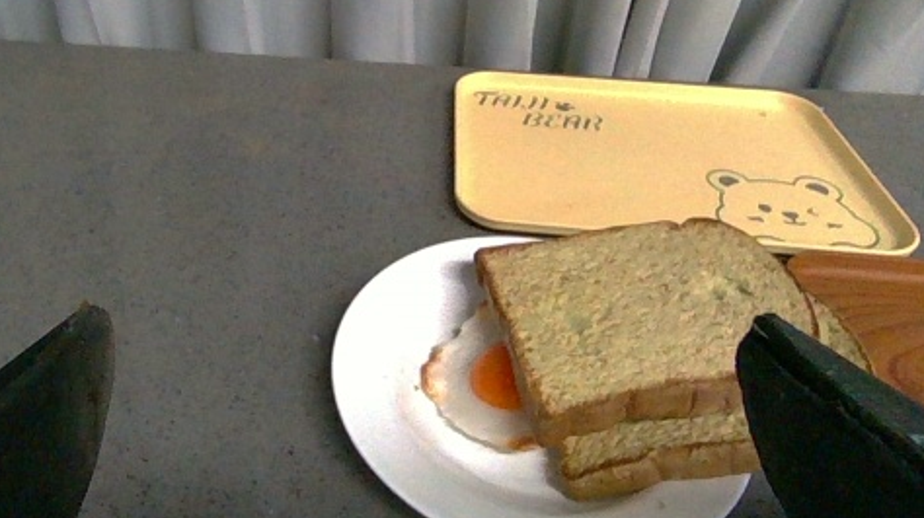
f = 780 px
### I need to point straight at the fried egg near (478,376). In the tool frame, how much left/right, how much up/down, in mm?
Move the gripper 56mm to the right and 214mm down.

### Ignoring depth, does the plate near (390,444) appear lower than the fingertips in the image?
Yes.

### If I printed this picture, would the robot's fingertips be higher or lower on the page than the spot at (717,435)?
The robot's fingertips are higher in the picture.

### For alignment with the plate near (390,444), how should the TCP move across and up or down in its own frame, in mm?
To line the gripper up with the plate near (390,444) in its own frame, it should move 10mm to the right and 209mm down.

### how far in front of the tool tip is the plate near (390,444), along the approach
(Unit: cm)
Around 16.1cm to go.

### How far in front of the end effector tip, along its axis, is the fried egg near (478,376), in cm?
That'd be 20.8cm.

